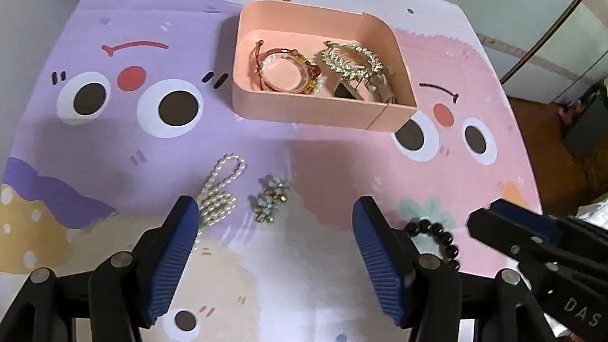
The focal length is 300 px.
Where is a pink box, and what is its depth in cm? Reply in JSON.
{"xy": [322, 109], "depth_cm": 26.4}
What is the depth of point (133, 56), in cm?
30.0
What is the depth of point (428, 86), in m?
0.344
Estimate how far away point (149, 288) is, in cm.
6.7
